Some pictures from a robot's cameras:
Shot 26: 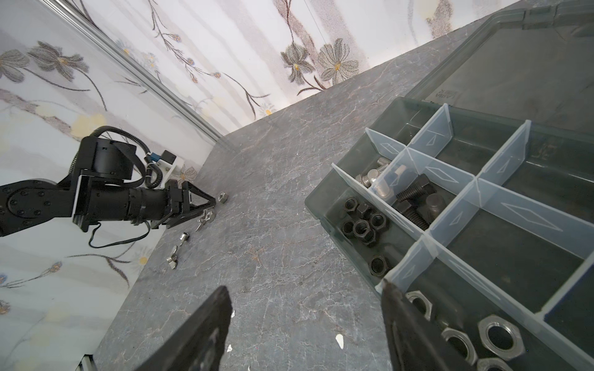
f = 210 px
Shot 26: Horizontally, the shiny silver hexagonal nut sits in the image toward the right.
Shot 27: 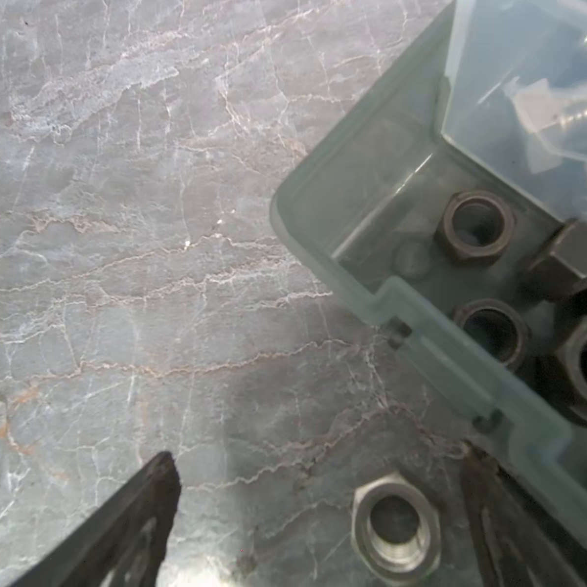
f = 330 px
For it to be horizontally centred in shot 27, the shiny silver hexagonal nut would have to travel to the left.
